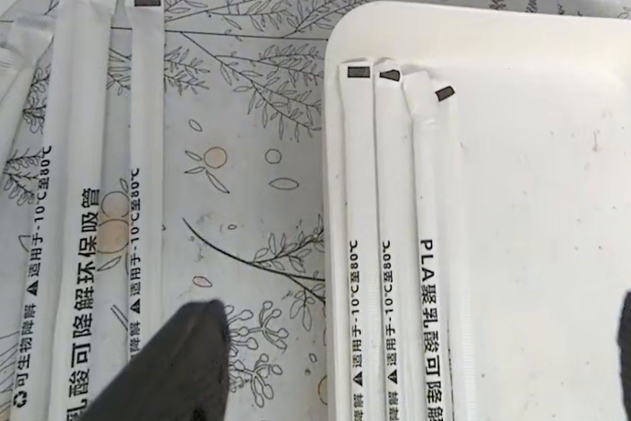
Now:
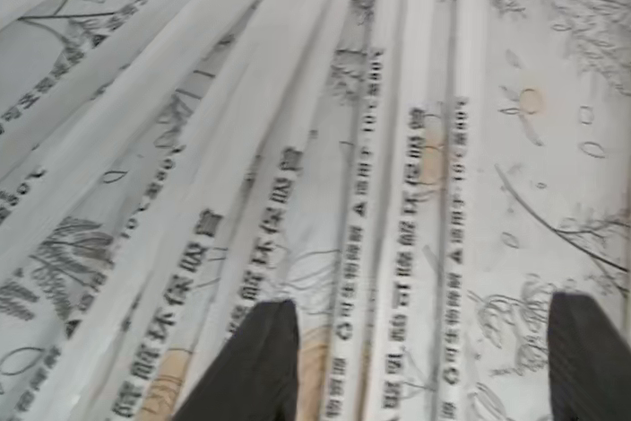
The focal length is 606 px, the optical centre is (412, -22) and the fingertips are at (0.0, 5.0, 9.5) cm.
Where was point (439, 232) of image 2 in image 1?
[125, 290]
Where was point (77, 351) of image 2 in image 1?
out of view
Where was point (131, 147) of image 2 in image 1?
out of view
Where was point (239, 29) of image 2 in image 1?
out of view
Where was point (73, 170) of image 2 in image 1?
out of view
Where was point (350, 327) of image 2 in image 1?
[26, 394]
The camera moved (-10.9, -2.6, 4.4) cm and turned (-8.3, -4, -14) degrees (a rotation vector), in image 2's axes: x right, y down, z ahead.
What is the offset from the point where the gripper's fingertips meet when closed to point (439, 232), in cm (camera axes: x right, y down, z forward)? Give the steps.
In image 1: (125, 290)
Lens distortion: small
With the camera's turn undone = (125, 290) rotated by (8.3, 4, 14) degrees = (137, 113)
Shift in x = 137 - 439 = -302 px
Pixels from centre = 137 - 412 = -275 px
Depth = (focal length * move right - pixels from centre * move ahead) / shift = (606 * (-10.9) - (-275) * 4.4) / (-302) = (-6605.4 - (-1210)) / (-302) = -5395.4 / (-302) = 17.9 cm
Right of the camera: about 0.8 cm
Down from the camera: about 7.0 cm
Offset = (right, down, depth) - fingertips = (0.8, 7.0, 17.9) - (0.0, 5.0, 9.5) = (0.8, 2.0, 8.4) cm
Between the fingers? no
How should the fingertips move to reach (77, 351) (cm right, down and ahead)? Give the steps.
In image 1: out of view, so can't triangulate
Depth by eye: about 13.9 cm
Right of the camera: about -7.7 cm
Down from the camera: about 8.0 cm
Offset = (right, down, depth) - fingertips = (-7.7, 8.0, 13.9) - (0.0, 5.0, 9.5) = (-7.7, 3.0, 4.4) cm
Between the fingers? no
